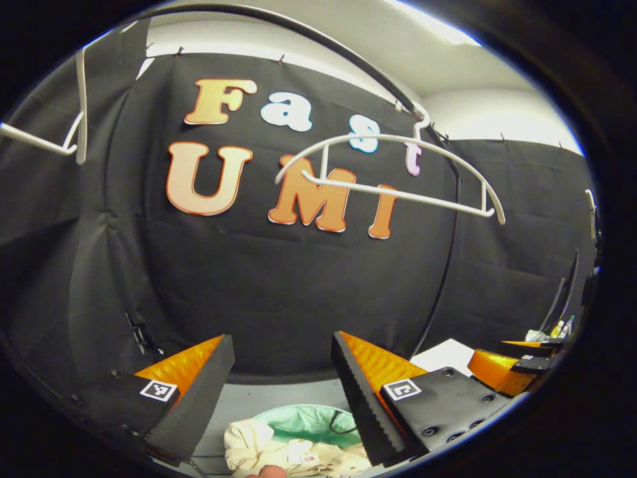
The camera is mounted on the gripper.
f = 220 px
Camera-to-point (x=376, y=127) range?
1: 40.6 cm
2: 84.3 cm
2
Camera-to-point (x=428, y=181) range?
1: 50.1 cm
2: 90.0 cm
2
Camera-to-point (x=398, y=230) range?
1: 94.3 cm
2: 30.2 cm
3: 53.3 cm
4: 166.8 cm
1
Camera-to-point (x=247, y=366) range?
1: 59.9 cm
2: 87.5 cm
2
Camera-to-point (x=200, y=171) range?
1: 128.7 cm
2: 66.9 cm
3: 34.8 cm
2
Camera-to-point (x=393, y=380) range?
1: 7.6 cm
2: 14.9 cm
1
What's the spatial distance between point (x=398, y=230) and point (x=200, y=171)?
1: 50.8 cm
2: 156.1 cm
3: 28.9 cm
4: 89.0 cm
4
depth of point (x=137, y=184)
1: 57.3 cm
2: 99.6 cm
1
